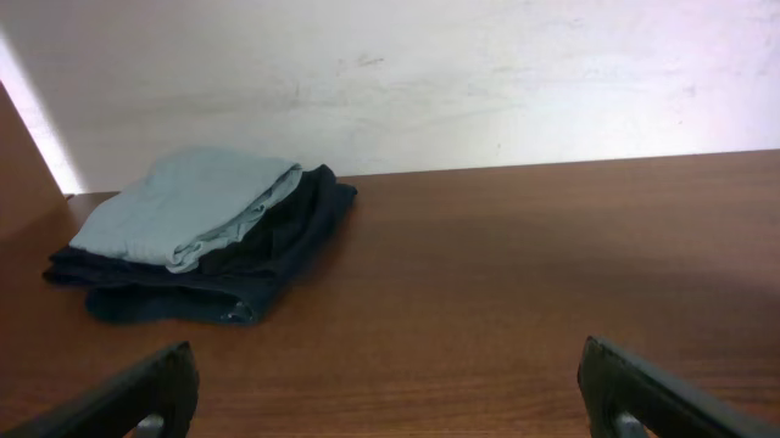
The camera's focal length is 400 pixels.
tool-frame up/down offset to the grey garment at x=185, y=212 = down: 0.102 meters
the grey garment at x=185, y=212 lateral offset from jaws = left: 0.214 meters
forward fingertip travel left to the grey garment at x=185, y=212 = 0.302 meters
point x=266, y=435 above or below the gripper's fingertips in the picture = below
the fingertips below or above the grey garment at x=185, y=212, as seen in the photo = below
